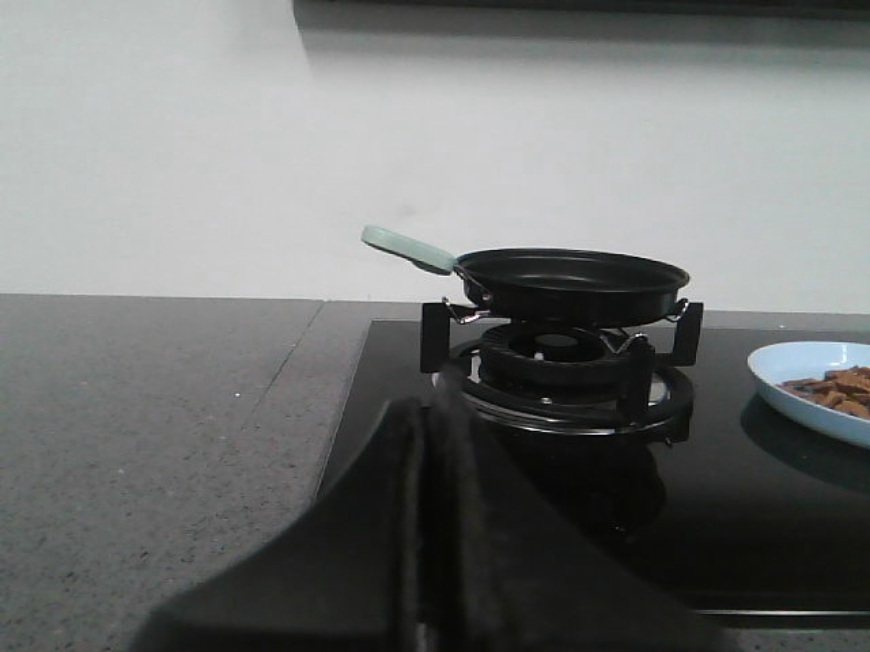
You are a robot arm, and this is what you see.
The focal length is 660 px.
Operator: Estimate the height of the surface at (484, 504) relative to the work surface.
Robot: 135 millimeters
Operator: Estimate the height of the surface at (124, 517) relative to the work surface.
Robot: 0 millimeters
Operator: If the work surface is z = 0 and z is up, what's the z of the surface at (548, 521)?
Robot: 134 millimeters
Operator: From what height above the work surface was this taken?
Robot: 179 millimeters
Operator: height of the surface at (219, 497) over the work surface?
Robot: 0 millimeters
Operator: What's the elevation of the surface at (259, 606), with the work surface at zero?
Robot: 141 millimeters
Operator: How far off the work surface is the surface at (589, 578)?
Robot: 137 millimeters
